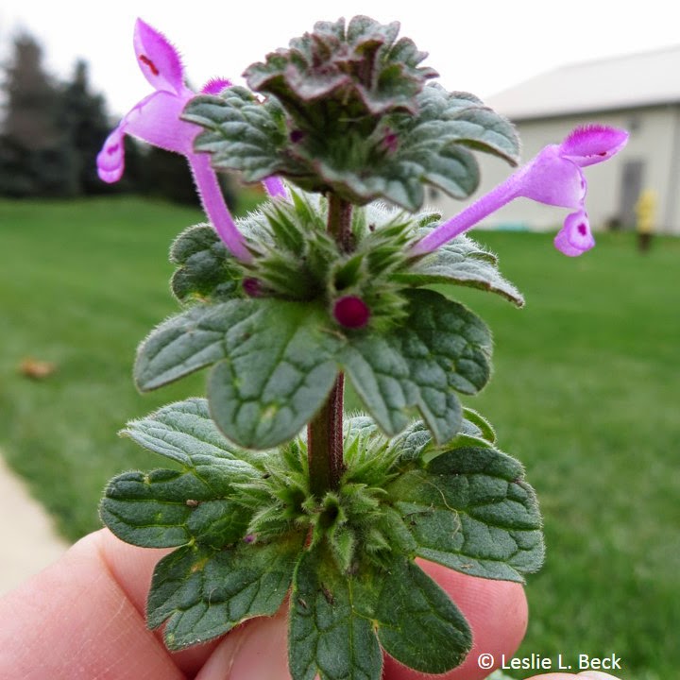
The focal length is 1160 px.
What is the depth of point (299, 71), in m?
0.067
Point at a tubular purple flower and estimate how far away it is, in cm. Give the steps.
Position in the image: (173, 130)
Opposite edges: (135, 25), (245, 261)
Size in pixels = √((245 − 135)² + (261 − 25)²) = 260 px
Physical size ≈ 1.7 cm
Distance from the camera = focal length × physical size ÷ size in pixels = 1160 × 1.7 ÷ 260 = 7.6 cm
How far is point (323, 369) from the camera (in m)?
0.067
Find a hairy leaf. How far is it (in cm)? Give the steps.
Position in the image: (248, 364)
Opposite edges: (141, 347), (333, 379)
Size in pixels = √((333 − 141)² + (379 − 347)²) = 195 px
Physical size ≈ 1.1 cm
Distance from the camera = focal length × physical size ÷ size in pixels = 1160 × 1.1 ÷ 195 = 6.5 cm
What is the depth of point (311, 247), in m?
0.073
